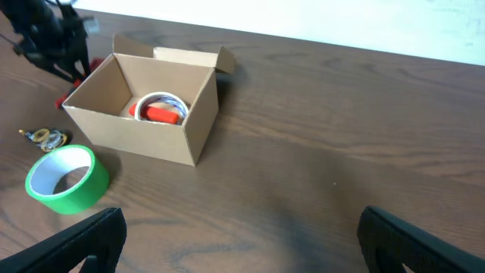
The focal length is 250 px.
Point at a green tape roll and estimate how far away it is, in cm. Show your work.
Location: (73, 156)
Edge pixels: (46, 154), (87, 207)
Span in pixels = √((87 − 46)² + (207 − 154)²) = 67 px
Actual span ≈ 9.9 cm
Depth = focal length × actual span / span in pixels = 250 × 9.9 / 67 = 36.9 cm
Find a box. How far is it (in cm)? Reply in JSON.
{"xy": [144, 69], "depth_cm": 44.2}
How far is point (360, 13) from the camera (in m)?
0.566
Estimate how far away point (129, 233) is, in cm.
33.3
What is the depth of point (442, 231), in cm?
33.0
